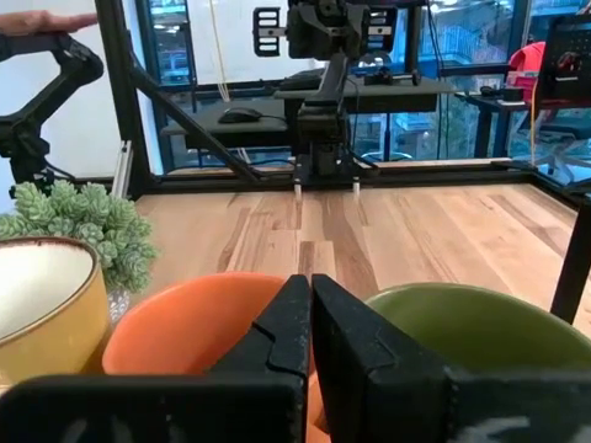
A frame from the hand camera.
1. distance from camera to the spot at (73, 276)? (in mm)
approximately 176 millimeters
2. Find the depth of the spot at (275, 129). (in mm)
approximately 1071 millimeters
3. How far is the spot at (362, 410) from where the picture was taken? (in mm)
approximately 62 millimeters
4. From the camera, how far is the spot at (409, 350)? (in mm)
approximately 66 millimeters
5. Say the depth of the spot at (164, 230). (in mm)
approximately 604 millimeters
